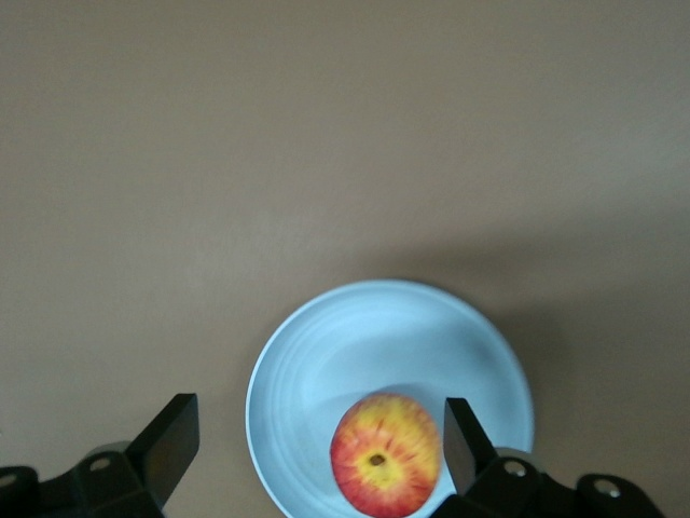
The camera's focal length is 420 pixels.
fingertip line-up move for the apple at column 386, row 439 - 3.4 centimetres right, then 5.4 centimetres down.
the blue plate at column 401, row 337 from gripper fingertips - 15.1 centimetres.
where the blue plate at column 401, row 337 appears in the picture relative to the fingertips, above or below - Above.
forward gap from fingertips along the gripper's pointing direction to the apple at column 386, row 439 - 8.7 centimetres.
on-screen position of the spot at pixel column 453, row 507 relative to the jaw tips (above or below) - Below.
